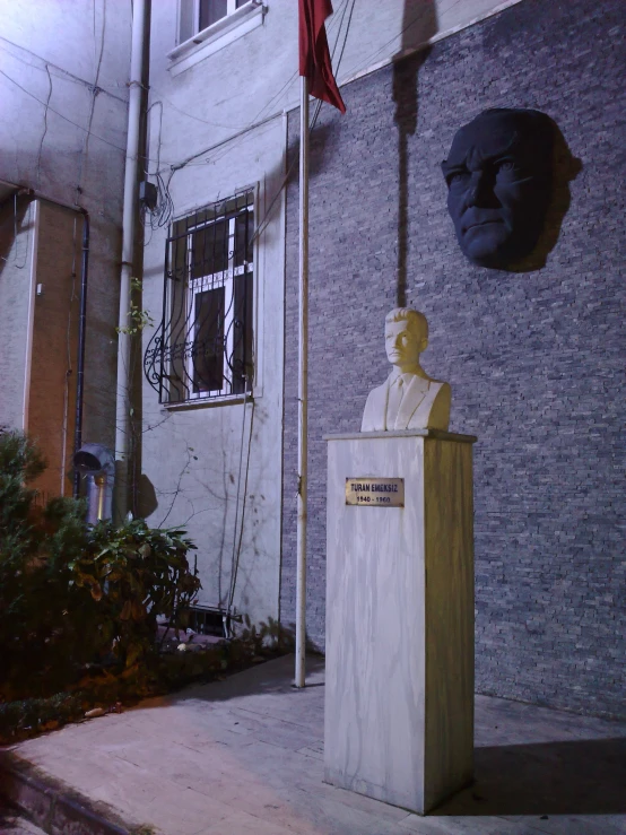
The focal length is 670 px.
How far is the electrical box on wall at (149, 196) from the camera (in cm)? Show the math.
Edge pixels: (148, 181), (146, 209)
Physical size ≈ 31.2 cm
Size in pixels = √((148 − 146)² + (209 − 181)²) = 28 px
Depth = focal length × physical size ÷ size in pixels = 670 × 31.2 ÷ 28 = 746.6 cm
